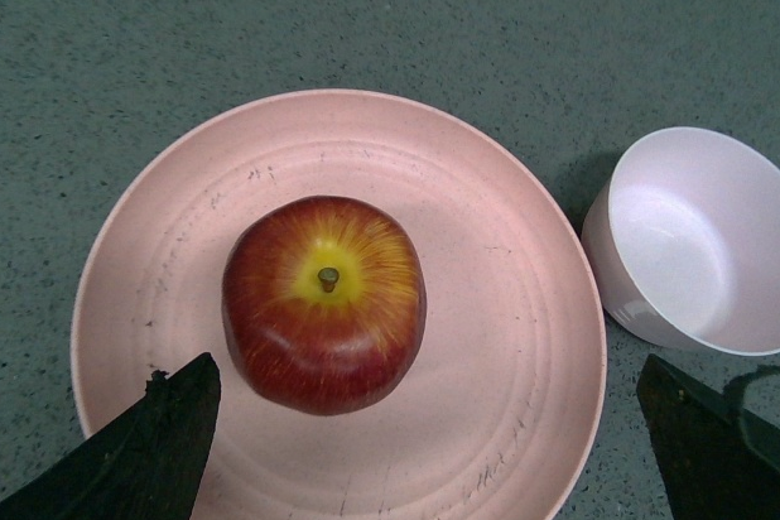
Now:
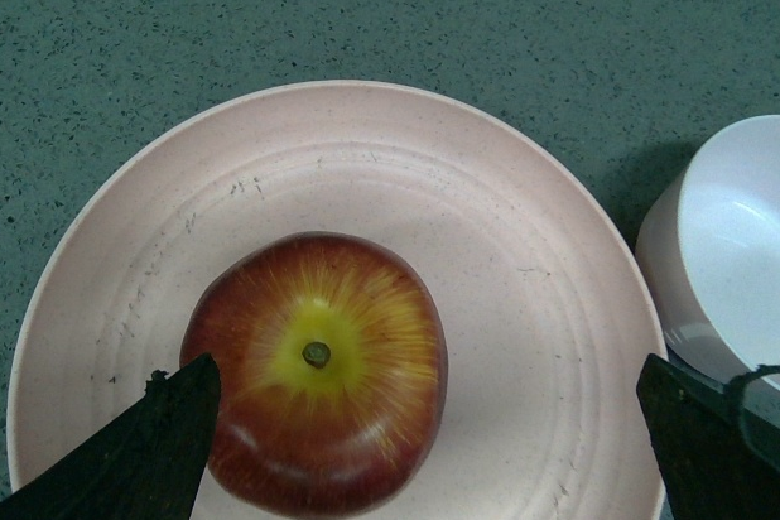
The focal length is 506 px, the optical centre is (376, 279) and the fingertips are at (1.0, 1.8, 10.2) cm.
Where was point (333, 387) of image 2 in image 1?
[340, 300]
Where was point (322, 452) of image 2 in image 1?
[333, 345]
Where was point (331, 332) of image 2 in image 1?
[339, 261]
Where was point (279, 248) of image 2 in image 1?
[299, 202]
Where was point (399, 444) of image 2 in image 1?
[390, 342]
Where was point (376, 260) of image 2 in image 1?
[373, 213]
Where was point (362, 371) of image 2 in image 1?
[363, 288]
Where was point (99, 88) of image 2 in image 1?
[139, 92]
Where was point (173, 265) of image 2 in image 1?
[200, 234]
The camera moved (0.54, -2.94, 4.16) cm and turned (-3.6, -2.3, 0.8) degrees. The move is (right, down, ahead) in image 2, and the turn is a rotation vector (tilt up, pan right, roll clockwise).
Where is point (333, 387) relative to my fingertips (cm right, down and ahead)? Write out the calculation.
In image 1: (340, 300)
Lens distortion: small
Without the rotation = (340, 300) rotated by (3.6, 2.3, -0.8) degrees = (360, 269)
Shift in y = 269 − 387 = -118 px
Pixels from centre = 269 − 279 = -10 px
Depth = (focal length × move down − pixels from centre × move ahead) / shift = (506 × (-2.94) − (-10) × 4.16) / (-118) = (-1487.64 − (-41.6)) / (-118) = -1446.04 / (-118) = 12.3 cm
Right of the camera = (x − centre x) × depth / focal length = (333 − 376) × 12.3 / 506 = -1.0 cm
Down from the camera = (y − centre y) × depth / focal length = (387 − 279) × 12.3 / 506 = 2.6 cm
From the fingertips = (right, down, depth) − fingertips = (-1.0, 2.6, 12.3) − (1.0, 1.8, 10.2) = (-2.0, 0.8, 2.1) cm
Between the fingers? maybe
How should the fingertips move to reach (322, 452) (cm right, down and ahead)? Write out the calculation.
In image 1: (333, 345)
Lens distortion: small
Without the rotation = (333, 345) rotated by (3.6, 2.3, -0.8) degrees = (354, 313)
Shift in y = 313 − 452 = -139 px
Pixels from centre = 313 − 279 = 34 px
Depth = (focal length × move down − pixels from centre × move ahead) / shift = (506 × (-2.94) − 34 × 4.16) / (-139) = (-1487.64 − 141.44) / (-139) = -1629.08 / (-139) = 11.7 cm
Right of the camera = (x − centre x) × depth / focal length = (322 − 376) × 11.7 / 506 = -1.2 cm
Down from the camera = (y − centre y) × depth / focal length = (452 − 279) × 11.7 / 506 = 4.0 cm
From the fingertips = (right, down, depth) − fingertips = (-1.2, 4.0, 11.7) − (1.0, 1.8, 10.2) = (-2.2, 2.2, 1.5) cm
Between the fingers? no
